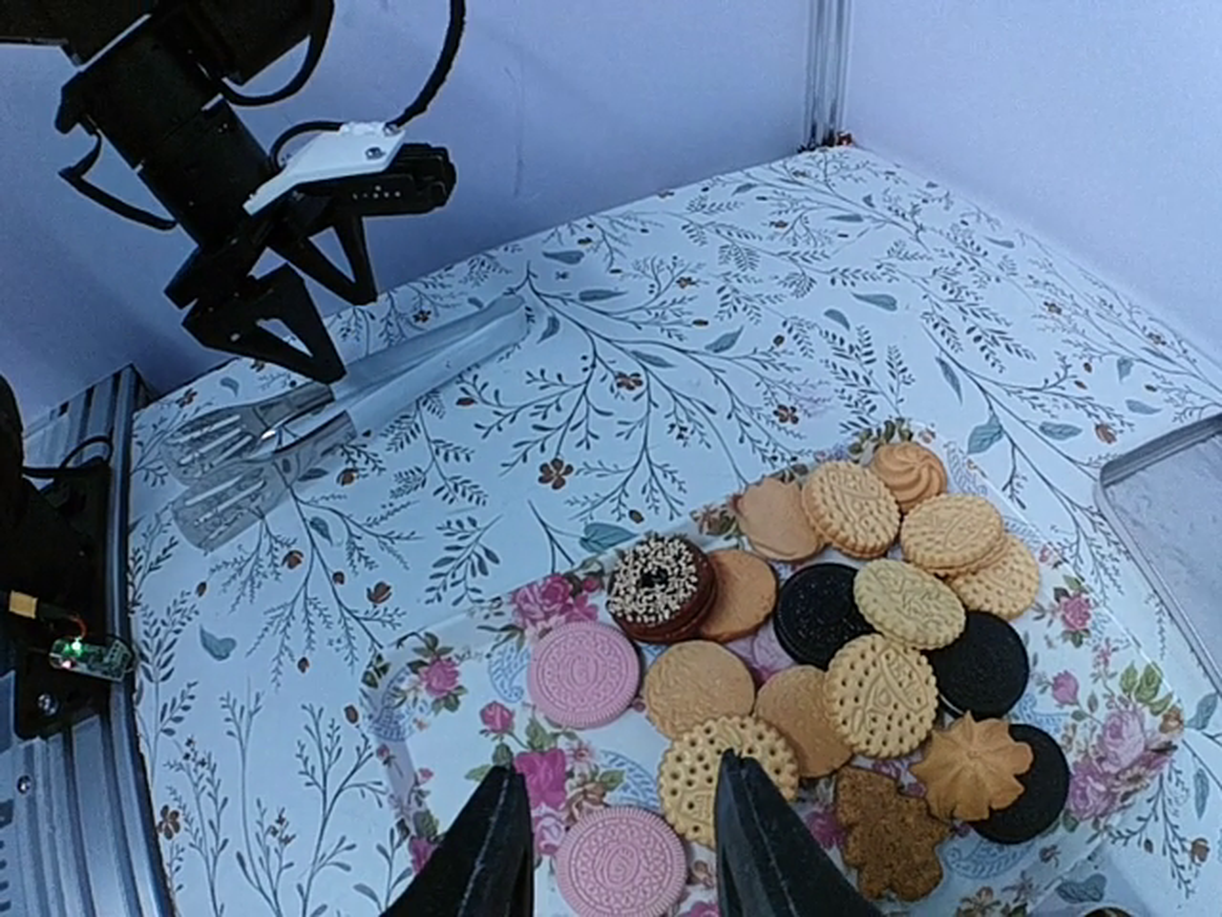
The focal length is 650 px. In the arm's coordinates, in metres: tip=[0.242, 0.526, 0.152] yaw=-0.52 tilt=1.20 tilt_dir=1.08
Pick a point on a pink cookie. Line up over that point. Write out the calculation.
Pink cookie: at (583, 677)
Going straight down, the gripper lands at: (654, 877)
Offset right in the picture ≈ -0.024 m
Offset up in the picture ≈ 0.078 m
Picture right, in the arm's axes = (cos(yaw), sin(yaw)) = (cos(-0.52), sin(-0.52)) = (0.868, -0.497)
Picture up, in the arm's axes = (-sin(yaw), cos(yaw)) = (0.497, 0.868)
Move = offset right × picture right + offset up × picture up = -0.024 × (0.868, -0.497) + 0.078 × (0.497, 0.868) = (0.018, 0.080) m
Target = tip + move = (0.242, 0.526) + (0.018, 0.080) = (0.260, 0.606) m
Distance to move = √(0.018² + 0.080²) = 0.082 m
Lined up already (within 0.02 m)? 0.082 ≥ 0.02, so no
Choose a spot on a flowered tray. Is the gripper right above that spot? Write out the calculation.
Flowered tray: at (451, 715)
Going straight down, the gripper lands at: (654, 877)
Offset right in the picture ≈ -0.078 m
Offset up in the picture ≈ 0.065 m
Picture right, in the arm's axes = (cos(yaw), sin(yaw)) = (cos(-0.52), sin(-0.52)) = (0.868, -0.497)
Picture up, in the arm's axes = (-sin(yaw), cos(yaw)) = (0.497, 0.868)
Move = offset right × picture right + offset up × picture up = -0.078 × (0.868, -0.497) + 0.065 × (0.497, 0.868) = (-0.035, 0.095) m
Target = tip + move = (0.242, 0.526) + (-0.035, 0.095) = (0.207, 0.621) m
Distance to move = √((-0.035)² + 0.095²) = 0.101 m
Lined up (within 0.02 m)? 0.101 ≥ 0.02, so no
